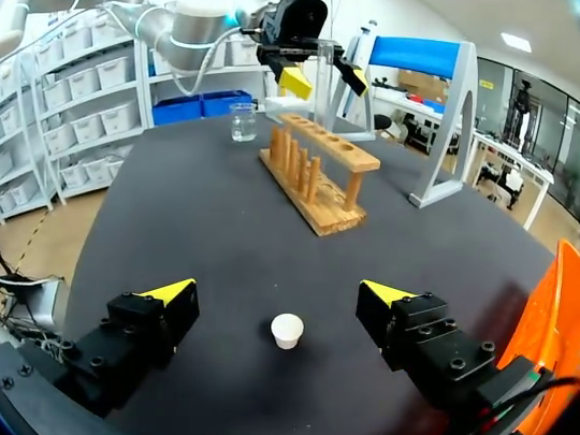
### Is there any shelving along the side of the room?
Yes, on the left.

### Let me check the distance from the spot at (242, 13) to the white stopper at (286, 329).
44.4 cm

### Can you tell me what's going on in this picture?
Robot grippers are positioned over a dark table holding a wooden rack, a clear glass container and a small white cup-shaped piece, in a lab-like room with shelves of bins.

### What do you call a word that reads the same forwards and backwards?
It is called a palindrome.

### What's the depth to the spot at (446, 115)?
24.3 cm

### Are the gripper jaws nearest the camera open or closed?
They are open, with a wide gap between them.

### From the camera, how far is the spot at (186, 44)?
28.3 cm

### what depth is the white stopper at (286, 329) at
14.0 cm

